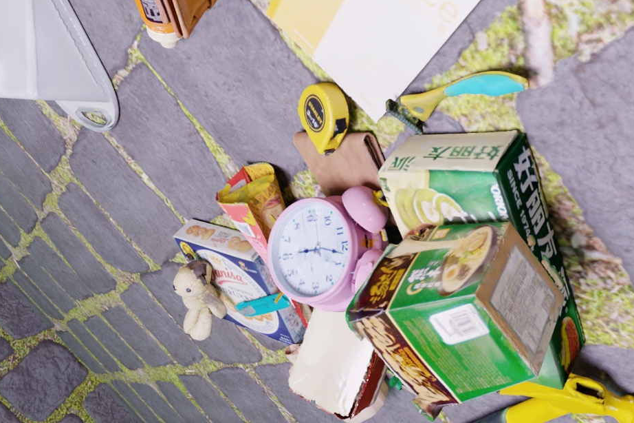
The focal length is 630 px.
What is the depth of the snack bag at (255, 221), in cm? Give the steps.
Edge pixels: (219, 190), (309, 319)
Real size across the line of sight ~ 19.0 cm
Apparent size = sqrt((309 - 219)**2 + (319 - 190)**2) = 157 px
Depth = focal length * real size / apparent size = 630 * 19.0 / 157 = 76.2 cm
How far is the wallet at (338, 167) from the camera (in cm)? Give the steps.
Edge pixels: (302, 157), (384, 157)
Real size across the line of sight ~ 8.4 cm
Apparent size = 384 - 302 = 82 px
Depth = focal length * real size / apparent size = 630 * 8.4 / 82 = 64.5 cm
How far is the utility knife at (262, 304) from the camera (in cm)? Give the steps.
Edge pixels: (238, 311), (289, 298)
Real size across the line of sight ~ 7.2 cm
Apparent size = sqrt((289 - 238)**2 + (311 - 298)**2) = 53 px
Depth = focal length * real size / apparent size = 630 * 7.2 / 53 = 85.6 cm
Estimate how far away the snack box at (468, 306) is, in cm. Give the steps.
Edge pixels: (402, 240), (517, 384)
Real size across the line of sight ~ 13.7 cm
Apparent size = sqrt((517 - 402)**2 + (384 - 240)**2) = 184 px
Depth = focal length * real size / apparent size = 630 * 13.7 / 184 = 46.9 cm
